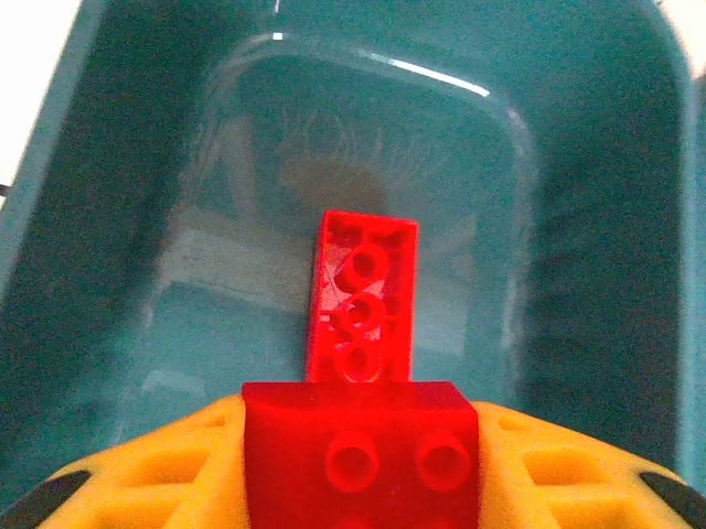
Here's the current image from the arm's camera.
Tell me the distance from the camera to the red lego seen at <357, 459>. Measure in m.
About 0.074 metres.
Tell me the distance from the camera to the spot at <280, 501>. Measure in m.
About 0.074 metres.
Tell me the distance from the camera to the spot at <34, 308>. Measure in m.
About 0.096 metres.
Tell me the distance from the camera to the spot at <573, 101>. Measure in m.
About 0.162 metres.
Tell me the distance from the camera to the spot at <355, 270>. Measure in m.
About 0.141 metres.
